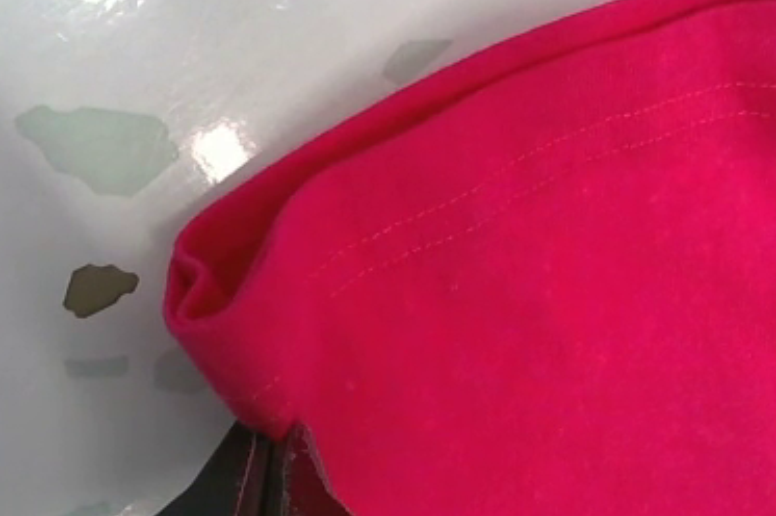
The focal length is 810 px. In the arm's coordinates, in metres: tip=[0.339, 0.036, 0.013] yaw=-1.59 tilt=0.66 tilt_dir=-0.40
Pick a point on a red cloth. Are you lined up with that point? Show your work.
Red cloth: pixel (606, 311)
Where the gripper would land, going straight down: (269, 435)
Offset right in the image ≈ 0.070 m
Offset up in the image ≈ 0.020 m
Image right, in the arm's axes = (cos(yaw), sin(yaw)) = (cos(-1.59), sin(-1.59)) = (-0.019, -1.000)
Image up, in the arm's axes = (-sin(yaw), cos(yaw)) = (1.000, -0.019)
Move = offset right × image right + offset up × image up = 0.070 × (-0.019, -1.000) + 0.020 × (1.000, -0.019) = (0.019, -0.070) m
Target = tip + move = (0.339, 0.036) + (0.019, -0.070) = (0.358, -0.034) m
Distance to move = √(0.019² + (-0.070)²) = 0.073 m
Lined up (within 0.02 m)? 0.073 ≥ 0.02, so no
